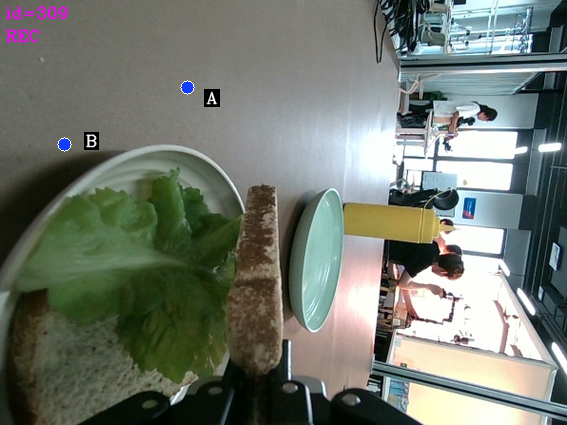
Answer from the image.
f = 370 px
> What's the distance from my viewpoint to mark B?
0.167 m
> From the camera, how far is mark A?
0.246 m
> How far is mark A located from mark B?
0.101 m
